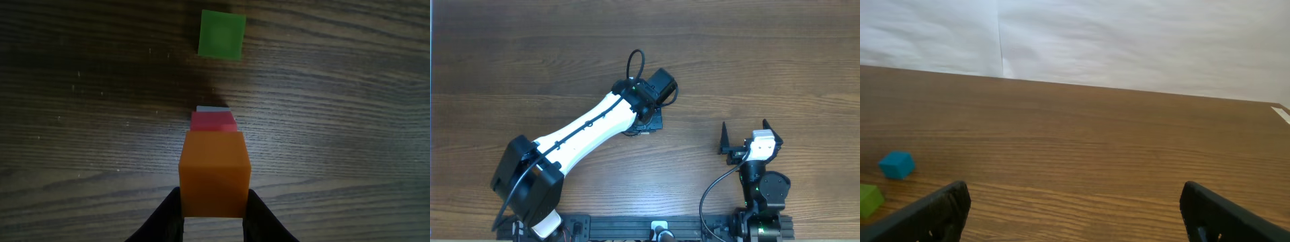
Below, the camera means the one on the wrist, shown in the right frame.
<question>Is the blue cube at (896, 164) less than 20 inches from where the fingers end? Return a boolean.</question>
<answer>True</answer>
